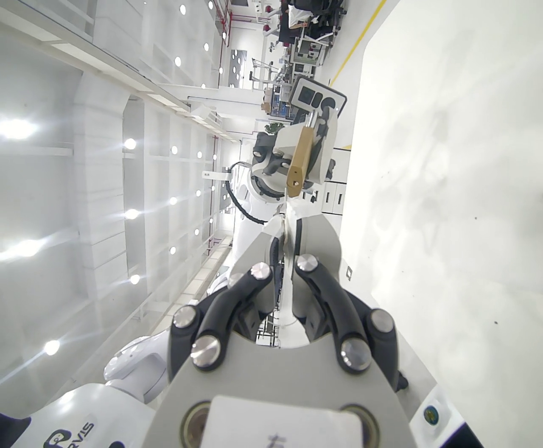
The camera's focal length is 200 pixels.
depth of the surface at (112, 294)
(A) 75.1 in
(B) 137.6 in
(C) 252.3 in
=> B
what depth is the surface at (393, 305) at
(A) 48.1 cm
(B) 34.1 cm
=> B
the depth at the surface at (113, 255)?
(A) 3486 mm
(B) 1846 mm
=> A
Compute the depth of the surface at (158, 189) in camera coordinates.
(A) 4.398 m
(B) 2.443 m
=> A
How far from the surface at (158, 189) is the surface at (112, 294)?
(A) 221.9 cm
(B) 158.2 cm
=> A
